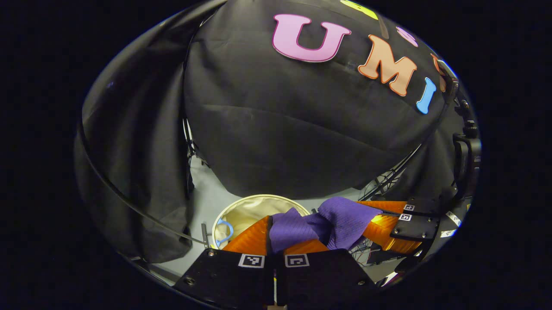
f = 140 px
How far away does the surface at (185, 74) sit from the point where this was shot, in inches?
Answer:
16.7
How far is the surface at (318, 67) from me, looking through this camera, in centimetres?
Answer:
39.6
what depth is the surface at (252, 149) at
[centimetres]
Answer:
67.2
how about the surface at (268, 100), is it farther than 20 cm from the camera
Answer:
Yep
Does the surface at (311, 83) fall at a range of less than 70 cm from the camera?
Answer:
Yep
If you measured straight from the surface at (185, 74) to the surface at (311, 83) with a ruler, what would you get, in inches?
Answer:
22.4
